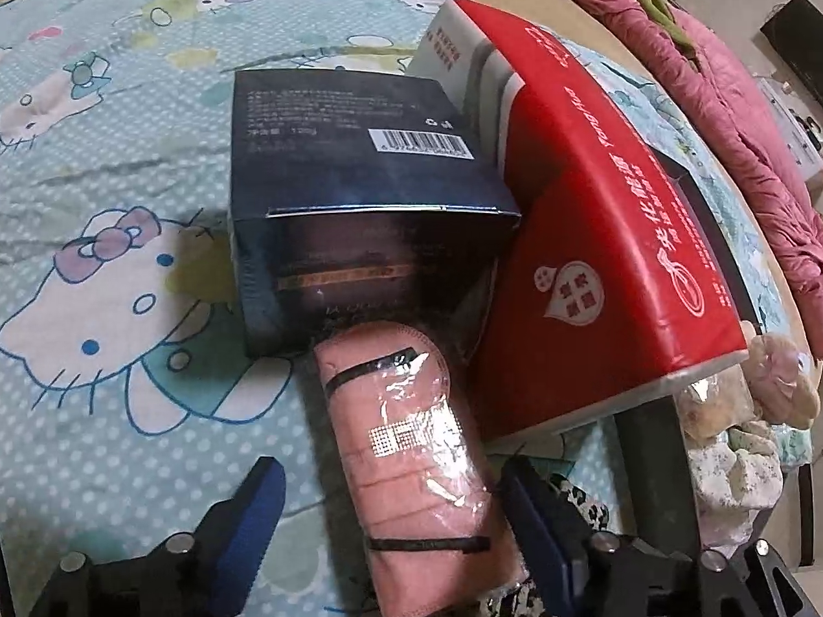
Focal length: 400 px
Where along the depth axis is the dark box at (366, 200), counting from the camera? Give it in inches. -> 3.4
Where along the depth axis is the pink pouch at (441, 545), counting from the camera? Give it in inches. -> 4.0
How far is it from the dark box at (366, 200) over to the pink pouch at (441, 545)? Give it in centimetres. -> 9.2
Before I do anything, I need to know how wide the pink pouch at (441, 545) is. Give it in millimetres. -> 40
